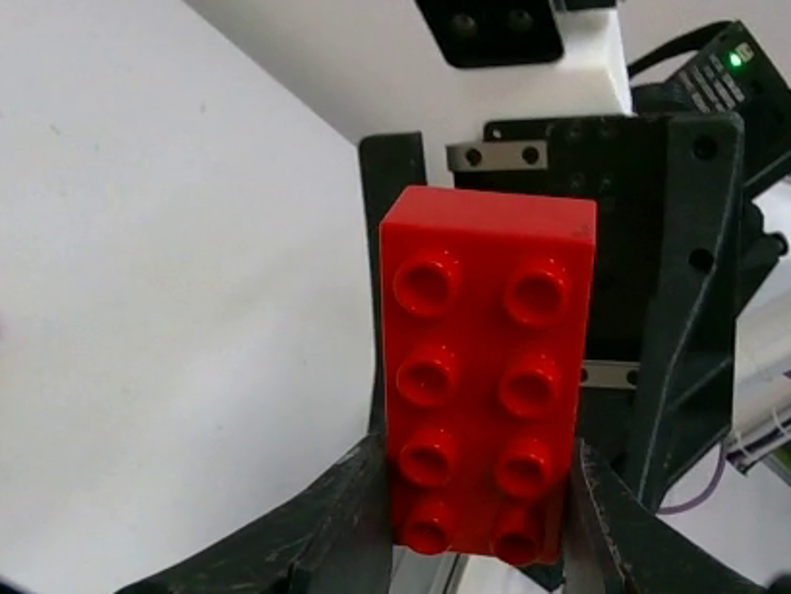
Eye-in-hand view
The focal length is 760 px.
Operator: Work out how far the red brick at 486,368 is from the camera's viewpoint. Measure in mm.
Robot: 119
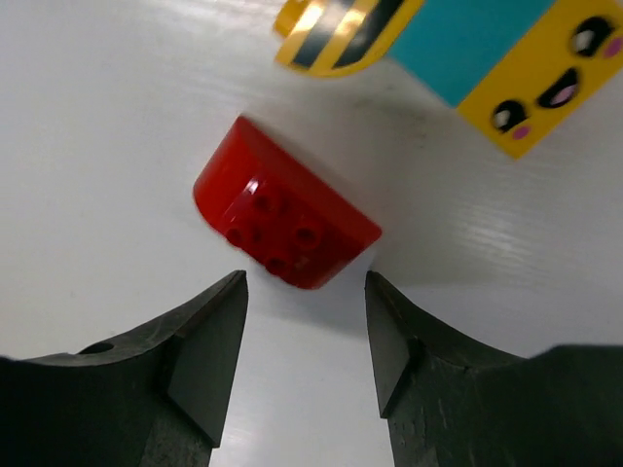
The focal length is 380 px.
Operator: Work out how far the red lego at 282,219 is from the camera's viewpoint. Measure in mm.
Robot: 117
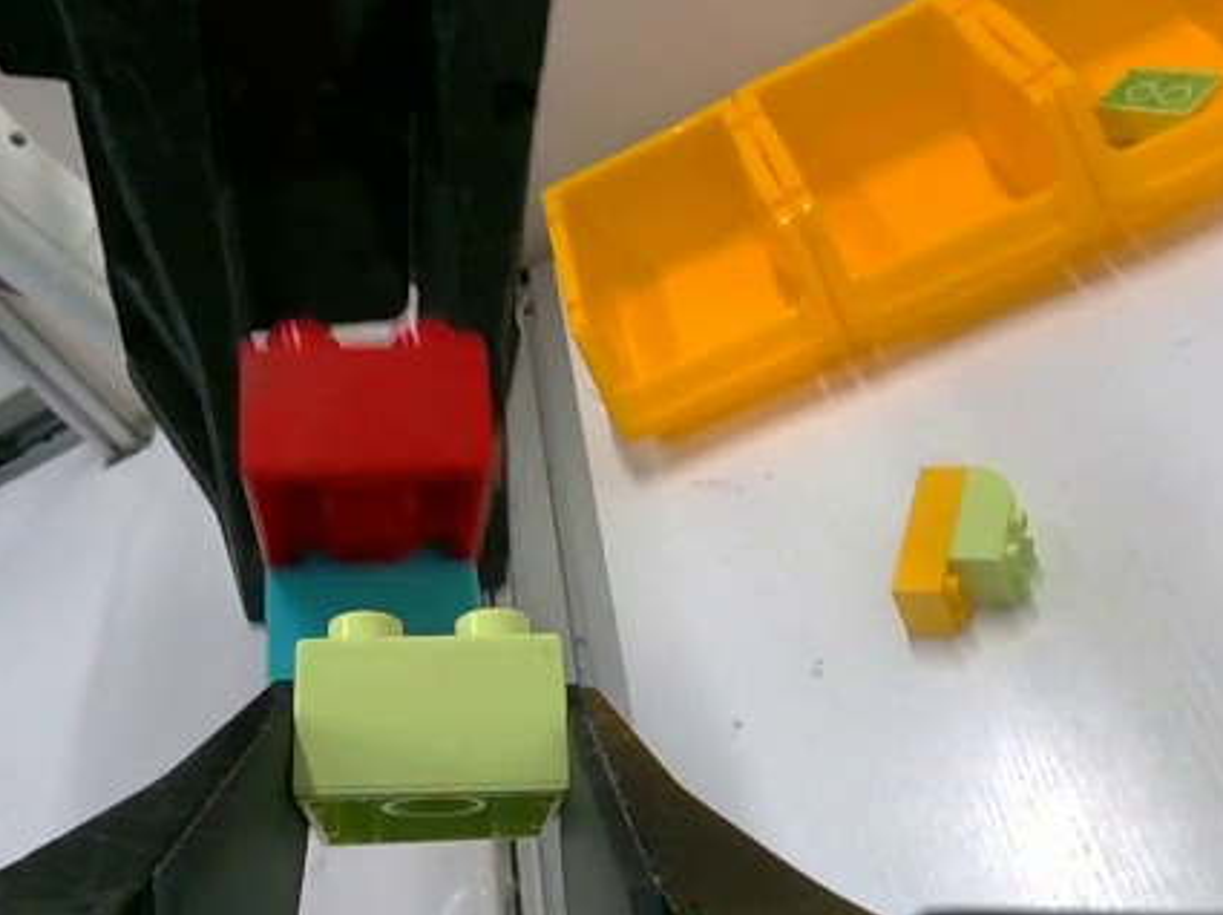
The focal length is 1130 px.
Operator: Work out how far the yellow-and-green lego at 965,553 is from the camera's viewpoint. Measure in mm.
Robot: 432
